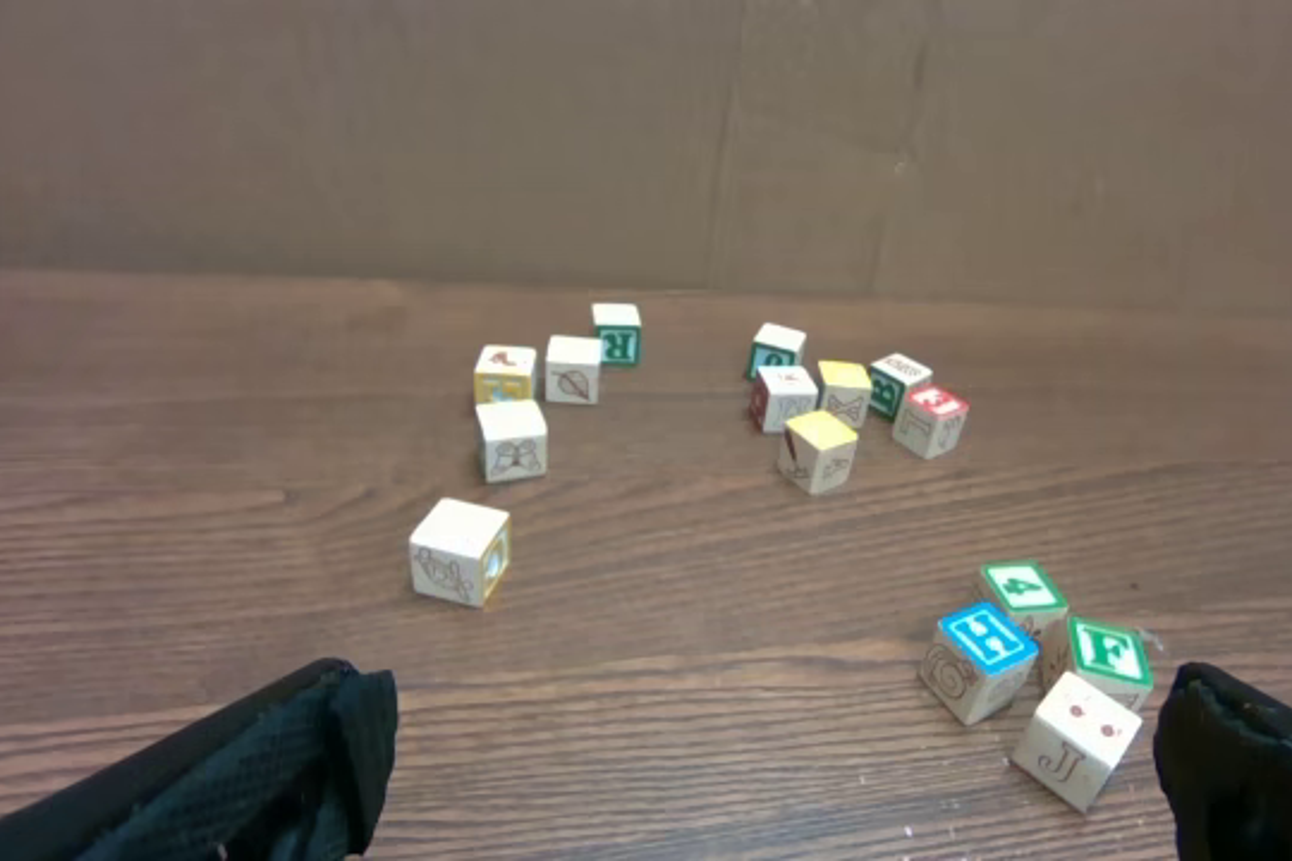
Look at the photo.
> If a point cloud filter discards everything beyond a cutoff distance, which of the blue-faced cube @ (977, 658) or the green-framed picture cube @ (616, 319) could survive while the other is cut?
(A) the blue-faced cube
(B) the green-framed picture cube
A
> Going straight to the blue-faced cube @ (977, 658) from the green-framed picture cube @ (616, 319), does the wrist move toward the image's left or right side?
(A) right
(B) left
A
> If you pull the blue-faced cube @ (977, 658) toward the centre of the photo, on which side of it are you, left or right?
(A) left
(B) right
A
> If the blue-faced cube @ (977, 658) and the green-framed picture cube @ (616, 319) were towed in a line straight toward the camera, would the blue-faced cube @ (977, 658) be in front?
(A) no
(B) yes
B
